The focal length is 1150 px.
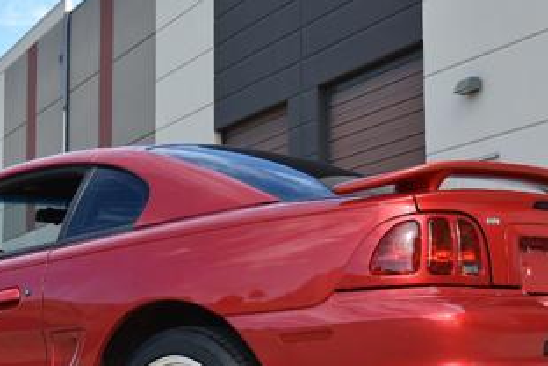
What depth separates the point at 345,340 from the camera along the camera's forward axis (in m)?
3.47

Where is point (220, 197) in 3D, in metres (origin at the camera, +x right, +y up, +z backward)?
(-0.19, -0.05, -4.00)

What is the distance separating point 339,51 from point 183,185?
649 inches

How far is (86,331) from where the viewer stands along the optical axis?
4074mm

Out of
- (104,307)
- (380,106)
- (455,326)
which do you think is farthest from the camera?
(380,106)

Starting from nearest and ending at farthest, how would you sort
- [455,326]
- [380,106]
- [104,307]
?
[455,326]
[104,307]
[380,106]

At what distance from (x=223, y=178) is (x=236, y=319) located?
0.62m

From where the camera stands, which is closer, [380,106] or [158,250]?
[158,250]

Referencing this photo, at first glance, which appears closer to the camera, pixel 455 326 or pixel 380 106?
pixel 455 326

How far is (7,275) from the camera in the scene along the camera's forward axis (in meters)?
4.44

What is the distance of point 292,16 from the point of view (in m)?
22.1

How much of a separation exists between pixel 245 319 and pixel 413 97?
50.5 ft

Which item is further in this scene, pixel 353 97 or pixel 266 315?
pixel 353 97

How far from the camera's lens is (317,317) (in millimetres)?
3517

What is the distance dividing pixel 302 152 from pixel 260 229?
17.6 metres

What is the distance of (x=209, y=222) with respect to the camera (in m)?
3.89

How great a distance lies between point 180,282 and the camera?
12.6ft

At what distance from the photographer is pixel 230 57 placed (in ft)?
80.6

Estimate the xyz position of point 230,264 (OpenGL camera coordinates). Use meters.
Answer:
(-0.14, -0.27, -3.74)

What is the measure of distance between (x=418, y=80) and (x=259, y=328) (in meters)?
15.4

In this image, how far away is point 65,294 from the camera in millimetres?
4173

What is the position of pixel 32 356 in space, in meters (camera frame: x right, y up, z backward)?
(-0.91, -0.65, -4.26)

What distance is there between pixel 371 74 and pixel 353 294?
660 inches
